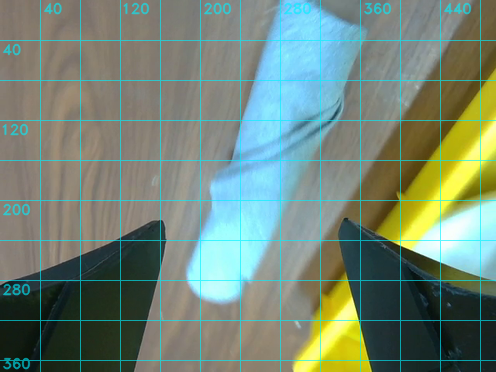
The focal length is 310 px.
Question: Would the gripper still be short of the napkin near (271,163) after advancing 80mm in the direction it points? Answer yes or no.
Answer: no

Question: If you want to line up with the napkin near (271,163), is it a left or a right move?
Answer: right

